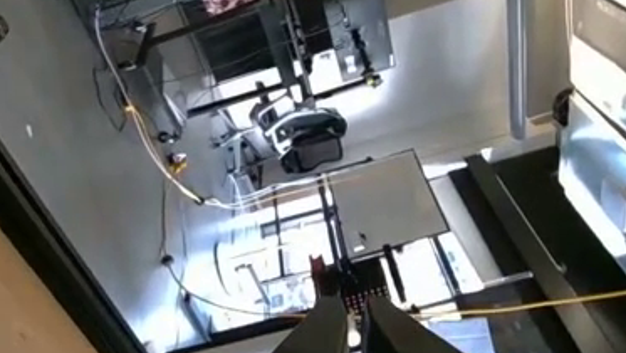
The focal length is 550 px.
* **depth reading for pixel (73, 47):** 7.7ft
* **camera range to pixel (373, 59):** 9.8ft
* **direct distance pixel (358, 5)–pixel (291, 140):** 6.1ft
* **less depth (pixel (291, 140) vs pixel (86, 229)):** pixel (86, 229)
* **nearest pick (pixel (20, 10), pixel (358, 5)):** pixel (20, 10)
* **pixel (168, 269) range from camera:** 8.7ft
